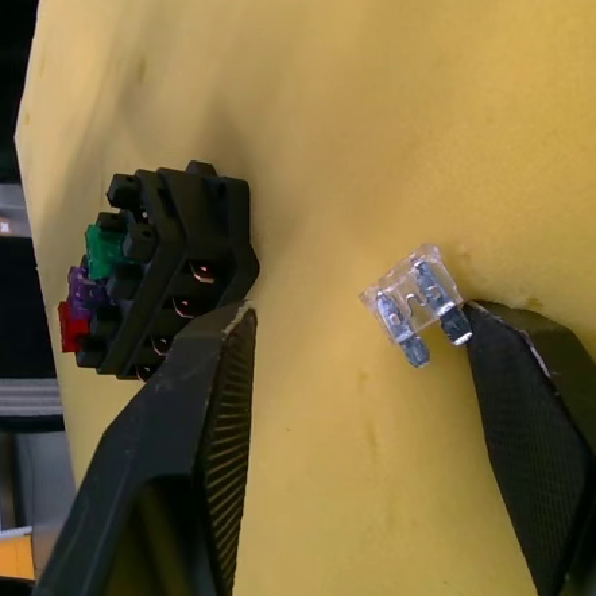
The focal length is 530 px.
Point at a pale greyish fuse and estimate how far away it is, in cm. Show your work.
Location: (418, 305)
Endpoints: (389, 335), (455, 285)
Size in pixels = √((455 - 389)² + (335 - 285)²) = 83 px
True size ≈ 1.6 cm
Distance = focal length × true size / size in pixels = 530 × 1.6 / 83 = 10.2 cm
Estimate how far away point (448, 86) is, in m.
0.102
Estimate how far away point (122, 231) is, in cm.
15.3
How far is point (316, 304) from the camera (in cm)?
13.0
